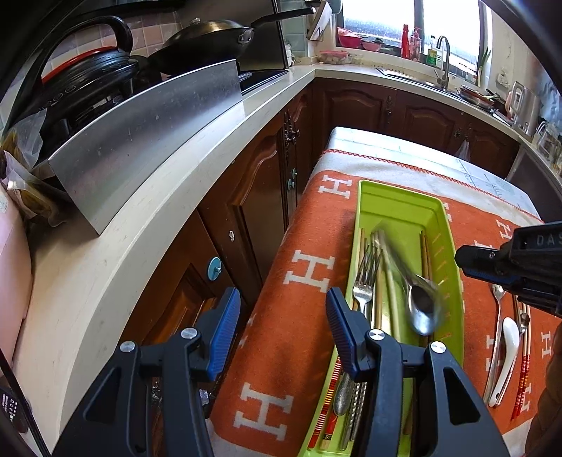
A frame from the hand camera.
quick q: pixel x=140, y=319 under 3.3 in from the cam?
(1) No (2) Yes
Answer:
1
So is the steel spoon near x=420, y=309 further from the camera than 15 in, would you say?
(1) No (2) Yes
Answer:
1
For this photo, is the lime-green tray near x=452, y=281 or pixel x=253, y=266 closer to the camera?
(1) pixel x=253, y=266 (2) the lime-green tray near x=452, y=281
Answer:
2
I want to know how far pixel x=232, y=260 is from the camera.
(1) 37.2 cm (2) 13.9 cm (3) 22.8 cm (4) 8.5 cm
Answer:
1
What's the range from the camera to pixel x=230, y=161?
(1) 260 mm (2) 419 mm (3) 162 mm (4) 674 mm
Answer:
1
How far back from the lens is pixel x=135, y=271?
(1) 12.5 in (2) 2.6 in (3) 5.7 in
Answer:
3
